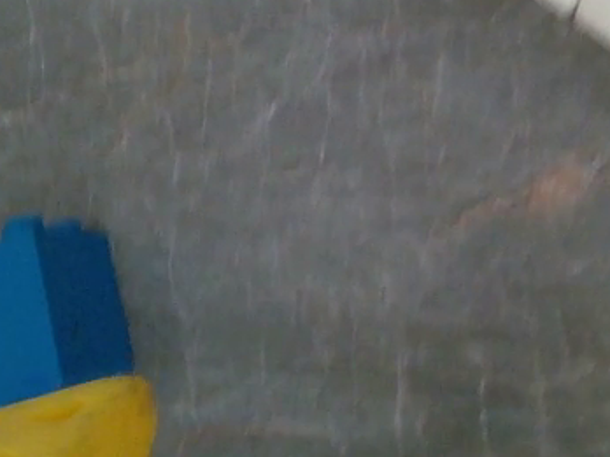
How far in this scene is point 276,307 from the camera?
0.190 meters

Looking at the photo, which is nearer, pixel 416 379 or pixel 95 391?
pixel 95 391

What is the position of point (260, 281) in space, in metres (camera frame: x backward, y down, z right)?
(-0.192, 0.014, -0.011)

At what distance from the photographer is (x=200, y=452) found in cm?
19.4

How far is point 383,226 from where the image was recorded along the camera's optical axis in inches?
7.19

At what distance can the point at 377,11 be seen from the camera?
0.186 meters

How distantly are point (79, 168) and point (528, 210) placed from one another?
0.424ft

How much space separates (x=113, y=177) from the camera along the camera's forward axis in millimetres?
207

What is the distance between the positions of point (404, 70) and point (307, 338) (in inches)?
3.01

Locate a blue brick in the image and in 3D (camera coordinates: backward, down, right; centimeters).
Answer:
(18, 309), at (-17.6, 1.8, -6.7)

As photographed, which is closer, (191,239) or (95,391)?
(95,391)

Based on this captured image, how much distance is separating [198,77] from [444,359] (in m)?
0.105

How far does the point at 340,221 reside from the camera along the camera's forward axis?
7.32 inches

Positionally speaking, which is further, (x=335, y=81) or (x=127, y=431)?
(x=335, y=81)

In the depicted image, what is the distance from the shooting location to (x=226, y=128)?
0.197 meters

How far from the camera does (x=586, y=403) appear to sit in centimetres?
16.5

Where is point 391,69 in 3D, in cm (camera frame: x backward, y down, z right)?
(-18.4, -4.4, 2.4)

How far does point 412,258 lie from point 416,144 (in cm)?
3.0
